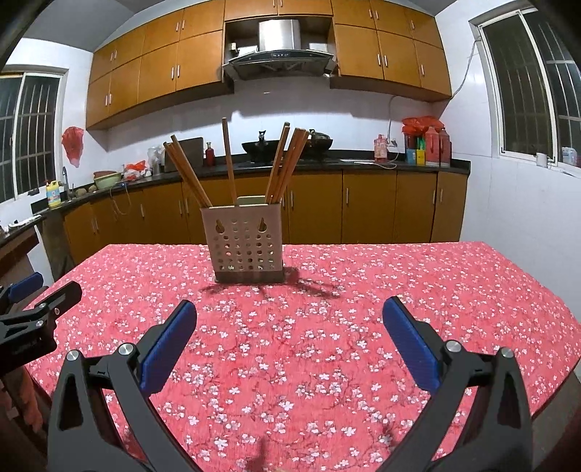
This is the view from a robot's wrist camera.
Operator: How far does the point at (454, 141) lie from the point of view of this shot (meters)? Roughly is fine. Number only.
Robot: 1.5
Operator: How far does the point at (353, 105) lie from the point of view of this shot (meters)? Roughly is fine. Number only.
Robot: 1.8
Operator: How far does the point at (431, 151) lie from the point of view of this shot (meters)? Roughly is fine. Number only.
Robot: 1.6
